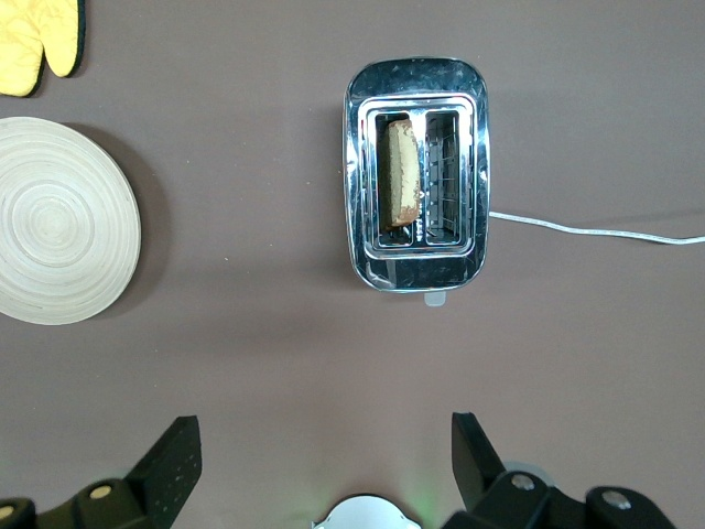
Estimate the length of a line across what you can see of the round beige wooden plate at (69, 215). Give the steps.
Real size ≈ 28.3 cm
Opposite edges: (70, 129), (70, 322)
Size in pixels = 322 - 129 = 193 px
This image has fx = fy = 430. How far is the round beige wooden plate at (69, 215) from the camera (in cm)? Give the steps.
Distance from the camera = focal length × real size / size in pixels = 430 × 28.3 / 193 = 63.1 cm
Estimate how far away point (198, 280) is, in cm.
66.5
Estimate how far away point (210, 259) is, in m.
0.66
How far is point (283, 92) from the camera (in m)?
0.61
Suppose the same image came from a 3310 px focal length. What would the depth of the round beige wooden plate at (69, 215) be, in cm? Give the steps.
Distance from the camera = focal length × real size / size in pixels = 3310 × 28.3 / 193 = 485.4 cm
